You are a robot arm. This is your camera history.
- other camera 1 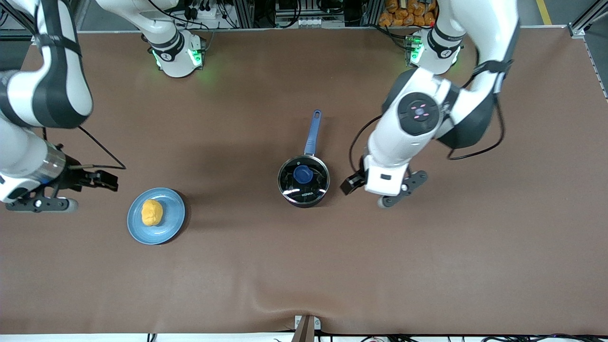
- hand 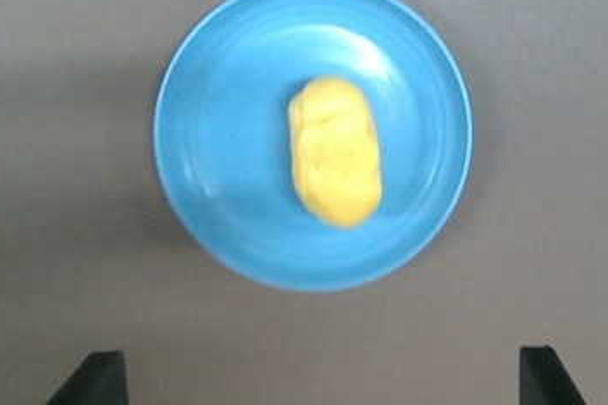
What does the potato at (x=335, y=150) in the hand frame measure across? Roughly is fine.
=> 5 cm
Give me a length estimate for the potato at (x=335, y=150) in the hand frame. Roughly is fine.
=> 9 cm
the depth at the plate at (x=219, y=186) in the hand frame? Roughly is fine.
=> 43 cm
